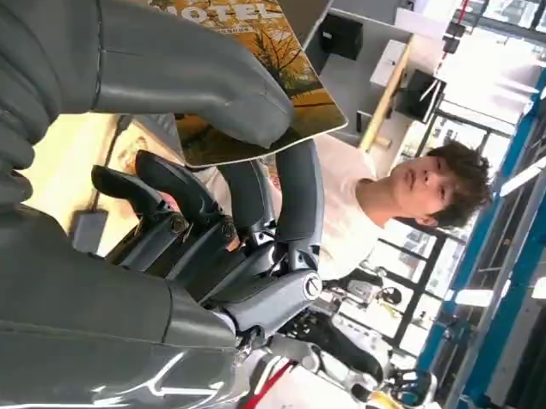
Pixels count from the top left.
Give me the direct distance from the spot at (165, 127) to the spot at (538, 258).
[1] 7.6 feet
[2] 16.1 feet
[2]
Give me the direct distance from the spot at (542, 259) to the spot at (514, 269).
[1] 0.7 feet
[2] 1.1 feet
[2]
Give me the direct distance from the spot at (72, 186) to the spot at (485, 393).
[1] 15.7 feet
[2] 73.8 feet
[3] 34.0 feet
[1]
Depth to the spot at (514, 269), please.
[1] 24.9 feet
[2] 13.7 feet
[2]
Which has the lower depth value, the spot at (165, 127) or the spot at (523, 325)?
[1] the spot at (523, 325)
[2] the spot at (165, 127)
[2]
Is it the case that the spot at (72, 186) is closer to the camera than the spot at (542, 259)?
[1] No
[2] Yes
[2]
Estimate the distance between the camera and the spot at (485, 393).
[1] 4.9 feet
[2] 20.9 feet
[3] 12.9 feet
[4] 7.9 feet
[3]
